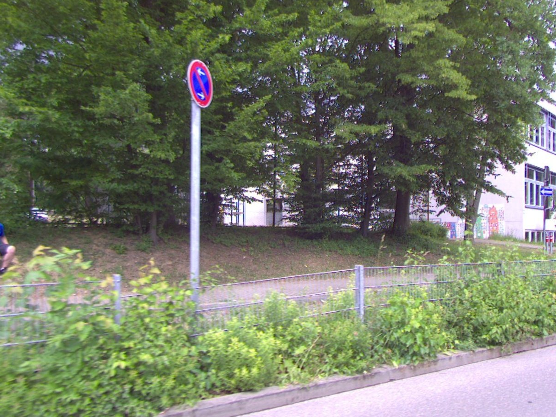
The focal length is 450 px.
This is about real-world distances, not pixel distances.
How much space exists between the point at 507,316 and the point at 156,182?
897cm

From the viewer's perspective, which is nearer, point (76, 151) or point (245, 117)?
point (245, 117)

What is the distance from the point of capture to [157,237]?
455 inches

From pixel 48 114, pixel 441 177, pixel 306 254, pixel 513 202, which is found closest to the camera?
pixel 48 114

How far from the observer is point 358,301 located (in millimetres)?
4824

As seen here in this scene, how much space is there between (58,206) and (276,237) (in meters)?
6.16

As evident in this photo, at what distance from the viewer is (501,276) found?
5.55 metres

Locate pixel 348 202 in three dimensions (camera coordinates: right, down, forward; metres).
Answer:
(2.30, -0.19, 14.71)

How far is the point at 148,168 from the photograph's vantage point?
9538mm

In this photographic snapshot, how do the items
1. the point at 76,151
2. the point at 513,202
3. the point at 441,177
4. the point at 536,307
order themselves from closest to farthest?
the point at 536,307 → the point at 76,151 → the point at 441,177 → the point at 513,202

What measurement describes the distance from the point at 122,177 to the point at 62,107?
206 cm

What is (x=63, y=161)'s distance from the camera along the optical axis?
11.8 m

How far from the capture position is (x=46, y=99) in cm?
913

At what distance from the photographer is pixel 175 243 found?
37.6ft

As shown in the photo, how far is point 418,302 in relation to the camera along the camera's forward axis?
209 inches

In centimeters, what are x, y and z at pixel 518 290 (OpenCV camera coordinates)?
(323, 106, 604)

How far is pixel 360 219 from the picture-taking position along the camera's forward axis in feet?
56.4

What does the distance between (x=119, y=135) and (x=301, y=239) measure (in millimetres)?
6257

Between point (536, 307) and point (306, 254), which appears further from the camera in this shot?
point (306, 254)

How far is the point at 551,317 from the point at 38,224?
34.0 ft

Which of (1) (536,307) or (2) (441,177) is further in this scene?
(2) (441,177)

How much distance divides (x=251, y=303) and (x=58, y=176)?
6.61 m

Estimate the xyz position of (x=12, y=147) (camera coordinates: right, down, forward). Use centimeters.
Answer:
(-539, -118, 928)
